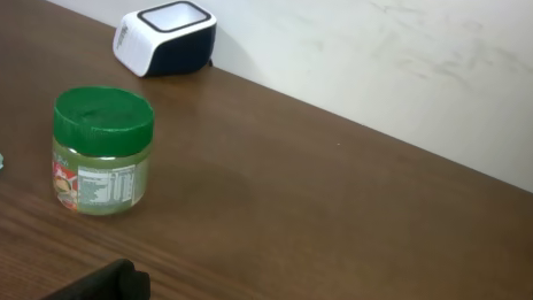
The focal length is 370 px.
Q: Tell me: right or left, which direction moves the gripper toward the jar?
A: Left
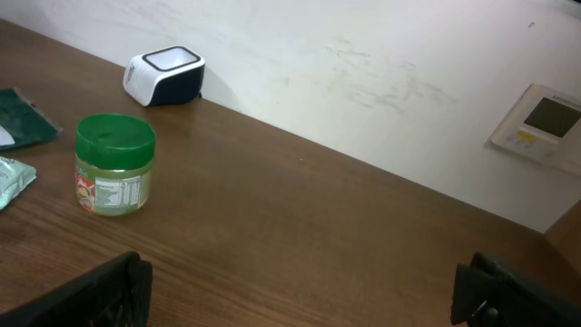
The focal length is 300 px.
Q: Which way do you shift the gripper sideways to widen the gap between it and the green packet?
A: Right
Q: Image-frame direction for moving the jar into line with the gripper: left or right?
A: Right
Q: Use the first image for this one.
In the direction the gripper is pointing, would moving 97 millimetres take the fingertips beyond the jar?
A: No
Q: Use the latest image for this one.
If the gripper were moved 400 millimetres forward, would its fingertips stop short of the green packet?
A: No
